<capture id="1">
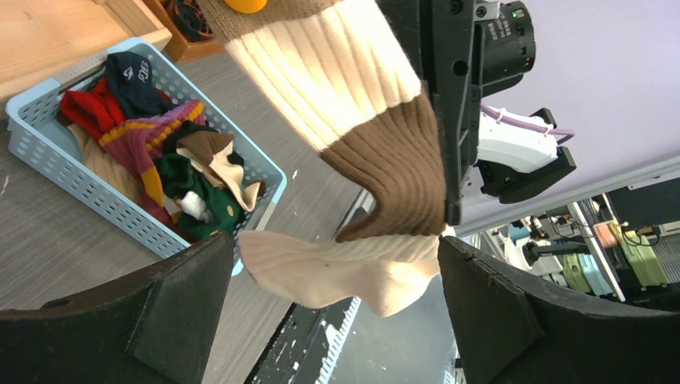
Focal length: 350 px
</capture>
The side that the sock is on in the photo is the left.
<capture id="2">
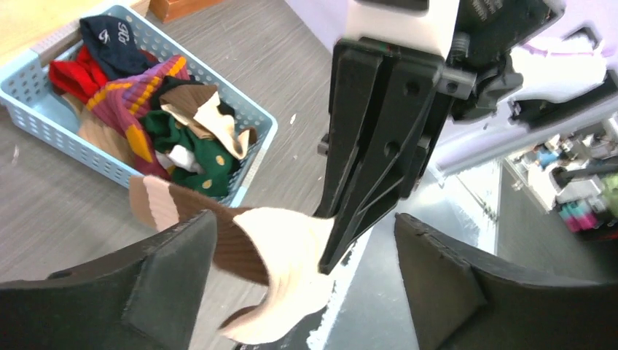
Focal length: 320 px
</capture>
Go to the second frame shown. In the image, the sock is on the left.
